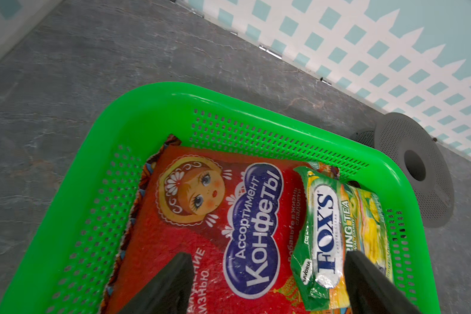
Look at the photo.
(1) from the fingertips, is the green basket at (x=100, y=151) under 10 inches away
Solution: Yes
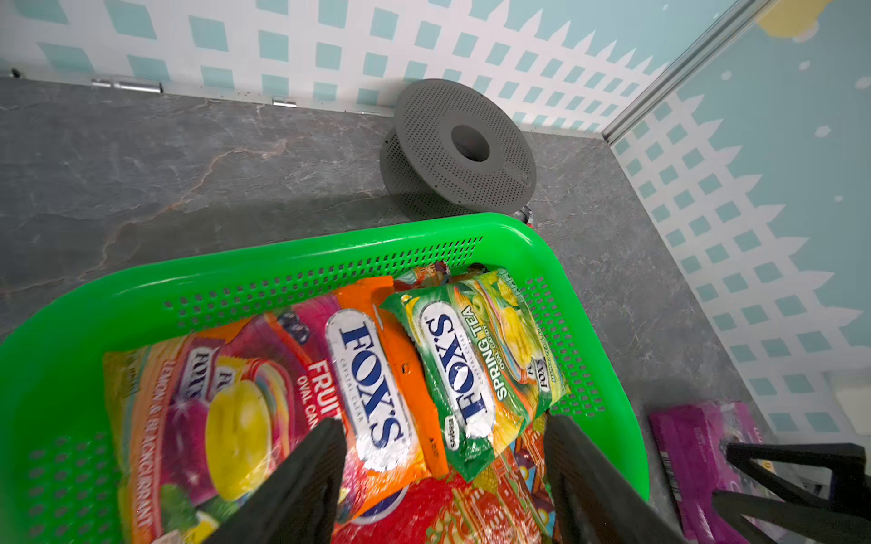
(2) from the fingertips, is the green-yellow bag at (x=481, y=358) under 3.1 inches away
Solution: No
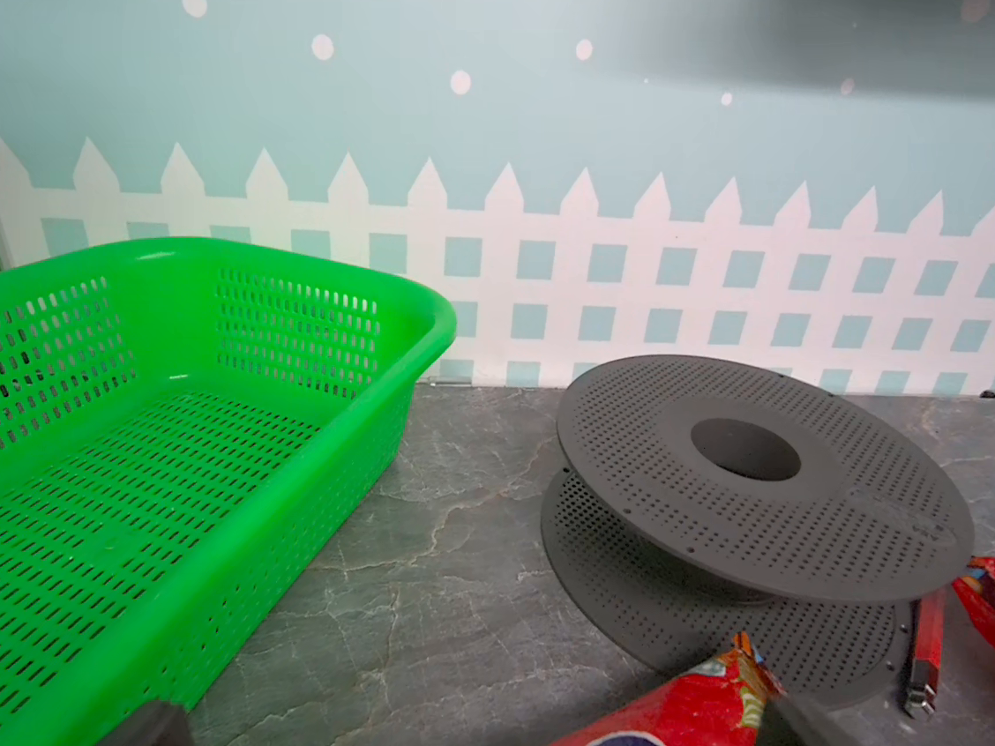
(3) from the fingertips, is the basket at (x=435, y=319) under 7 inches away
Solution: No
